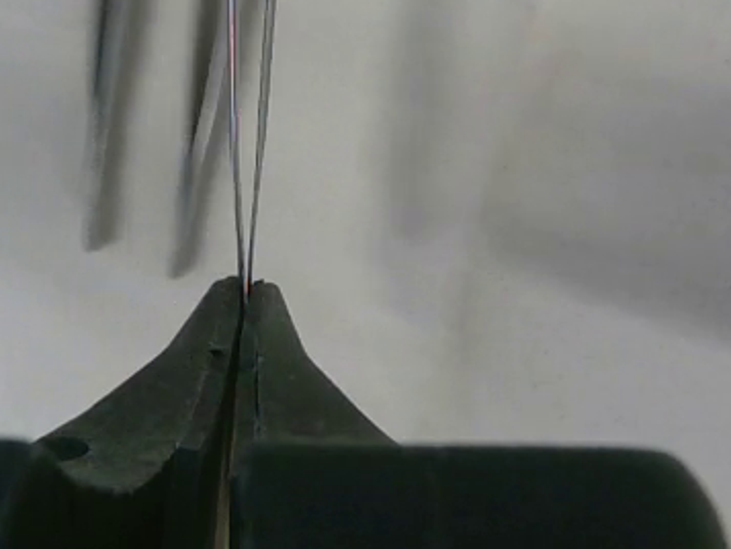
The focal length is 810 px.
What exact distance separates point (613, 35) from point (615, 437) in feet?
0.298

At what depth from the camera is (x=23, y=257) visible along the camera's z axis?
0.775ft

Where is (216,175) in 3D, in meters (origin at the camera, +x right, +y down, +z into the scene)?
(-0.038, -0.025, 0.199)

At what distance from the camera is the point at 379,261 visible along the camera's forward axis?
19.5 cm

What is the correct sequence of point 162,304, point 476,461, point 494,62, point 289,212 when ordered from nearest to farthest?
point 476,461, point 494,62, point 289,212, point 162,304

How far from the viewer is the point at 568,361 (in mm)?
189

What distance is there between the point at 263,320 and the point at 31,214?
139 millimetres

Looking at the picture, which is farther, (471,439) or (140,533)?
(471,439)

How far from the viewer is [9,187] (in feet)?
0.743

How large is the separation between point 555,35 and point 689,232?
0.047 metres

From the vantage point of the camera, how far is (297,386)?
95 mm

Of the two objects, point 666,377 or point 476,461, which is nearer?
point 476,461

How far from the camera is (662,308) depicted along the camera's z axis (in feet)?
0.579

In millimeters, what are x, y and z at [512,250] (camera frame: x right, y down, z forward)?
(32, -5, 182)

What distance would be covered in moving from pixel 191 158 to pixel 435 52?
0.069 meters

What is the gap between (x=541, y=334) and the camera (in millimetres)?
188

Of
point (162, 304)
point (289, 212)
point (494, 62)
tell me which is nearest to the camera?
point (494, 62)

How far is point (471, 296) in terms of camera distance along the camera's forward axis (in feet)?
0.624

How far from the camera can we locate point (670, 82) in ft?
0.514

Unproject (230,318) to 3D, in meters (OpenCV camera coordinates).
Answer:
(-0.020, 0.006, 0.120)

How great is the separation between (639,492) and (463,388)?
168 mm

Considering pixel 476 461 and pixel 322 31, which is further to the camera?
pixel 322 31

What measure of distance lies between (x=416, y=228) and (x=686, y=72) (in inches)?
2.54
